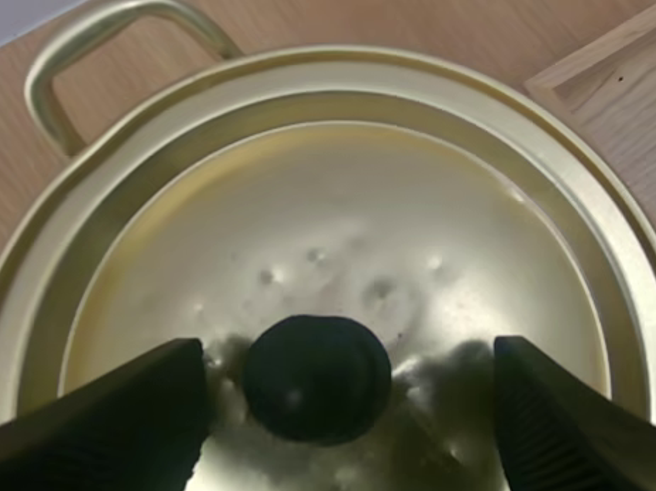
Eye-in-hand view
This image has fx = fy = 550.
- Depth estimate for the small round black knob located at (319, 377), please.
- Approx. 0.101 metres.
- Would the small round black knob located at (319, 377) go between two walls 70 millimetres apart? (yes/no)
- Yes.
